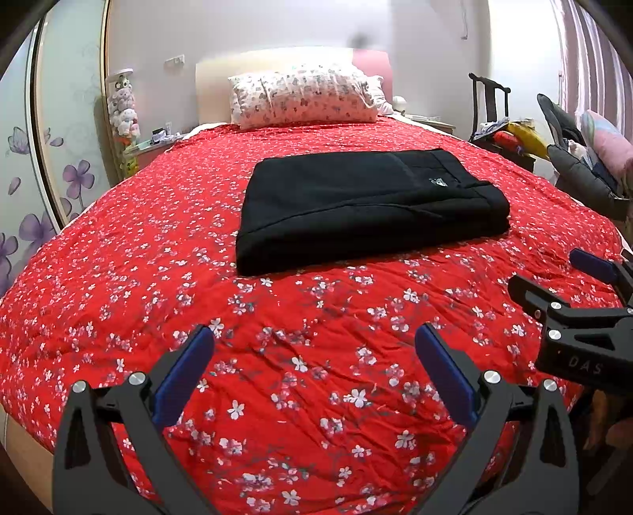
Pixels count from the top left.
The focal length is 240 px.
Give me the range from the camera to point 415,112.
~169 centimetres

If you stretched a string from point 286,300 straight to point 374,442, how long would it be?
~10 centimetres

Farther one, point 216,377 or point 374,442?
point 216,377

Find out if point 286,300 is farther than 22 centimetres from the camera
no

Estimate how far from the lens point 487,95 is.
~125 centimetres

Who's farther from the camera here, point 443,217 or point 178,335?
point 443,217

